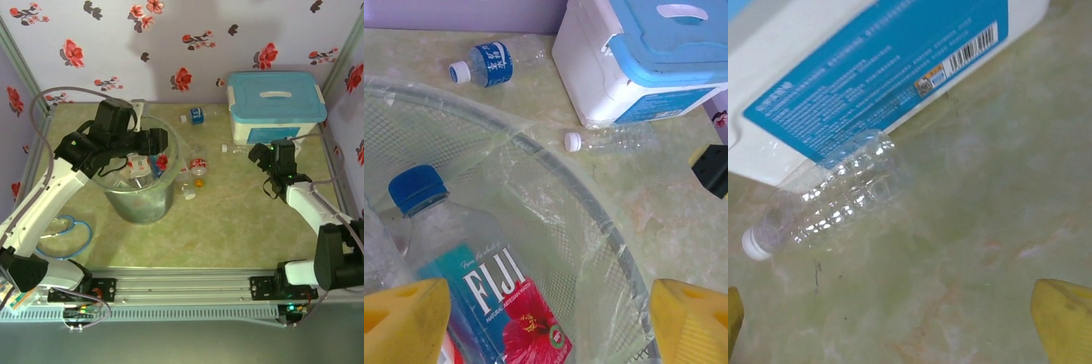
In the end effector's frame, what displacement reaches the white box at (863, 83)?
A: left by 0.01 m, up by 0.05 m, forward by 0.14 m B: left by 0.01 m, down by 0.05 m, forward by 0.14 m
A
